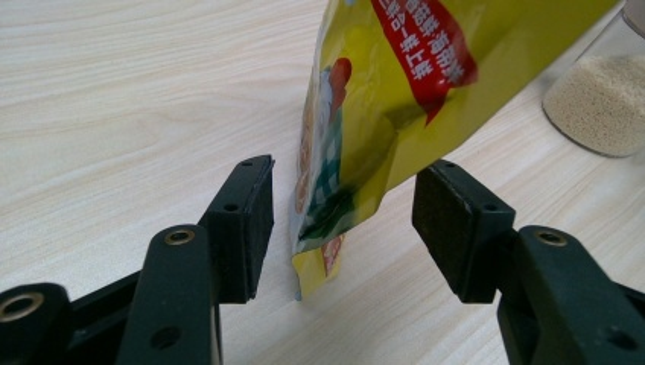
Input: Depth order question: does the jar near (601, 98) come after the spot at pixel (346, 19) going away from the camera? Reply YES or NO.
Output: YES
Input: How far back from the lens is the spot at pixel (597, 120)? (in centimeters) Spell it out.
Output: Twenty-three centimetres
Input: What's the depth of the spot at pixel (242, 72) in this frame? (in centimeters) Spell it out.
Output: Twenty-three centimetres
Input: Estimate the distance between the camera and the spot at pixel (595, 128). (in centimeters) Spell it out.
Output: Twenty-three centimetres
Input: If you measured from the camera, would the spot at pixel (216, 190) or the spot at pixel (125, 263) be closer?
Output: The spot at pixel (125, 263)
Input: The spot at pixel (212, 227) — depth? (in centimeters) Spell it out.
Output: Eight centimetres
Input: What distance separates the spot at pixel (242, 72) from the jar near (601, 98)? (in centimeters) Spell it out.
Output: Twenty-five centimetres
